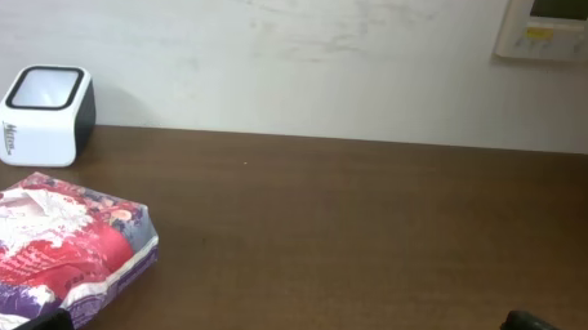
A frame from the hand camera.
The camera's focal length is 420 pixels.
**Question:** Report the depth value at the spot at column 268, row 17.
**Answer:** It's about 22.0 inches away.

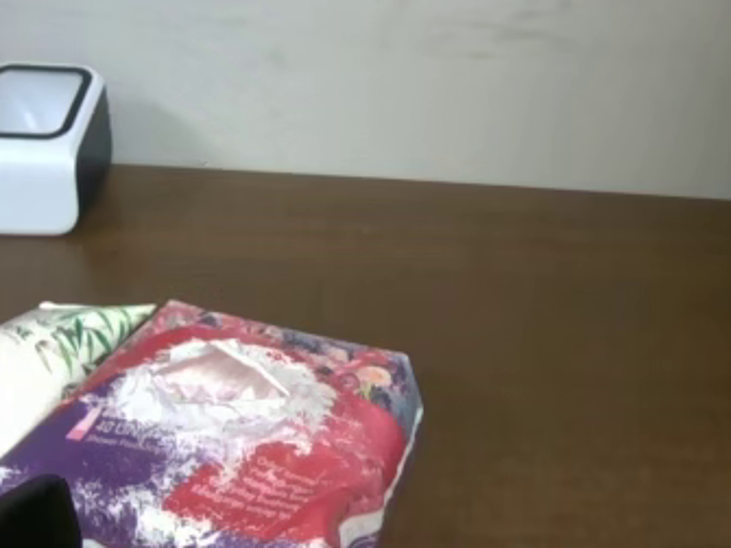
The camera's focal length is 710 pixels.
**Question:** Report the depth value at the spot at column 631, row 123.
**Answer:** It's about 23.4 inches away.

